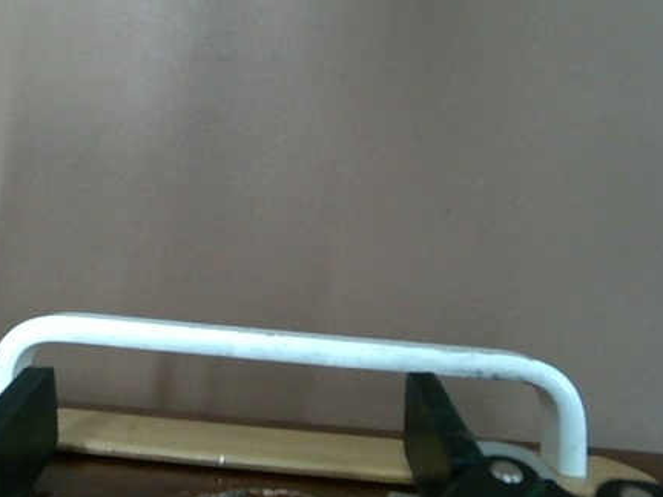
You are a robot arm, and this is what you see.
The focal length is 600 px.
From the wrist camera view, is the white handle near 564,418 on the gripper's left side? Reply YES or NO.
NO
